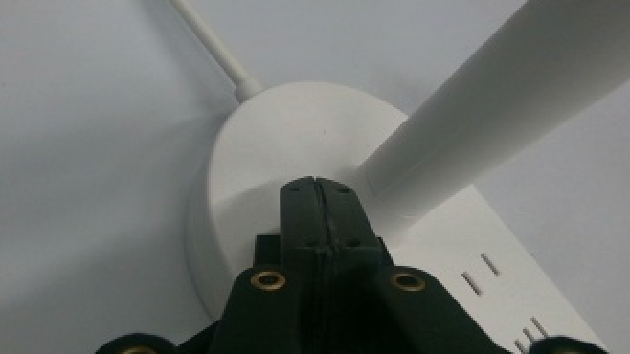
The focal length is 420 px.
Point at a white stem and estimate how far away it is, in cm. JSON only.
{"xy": [592, 31], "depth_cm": 6.4}
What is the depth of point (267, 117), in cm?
12.8
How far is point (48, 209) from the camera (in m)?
0.12
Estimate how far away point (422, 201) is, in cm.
10.4
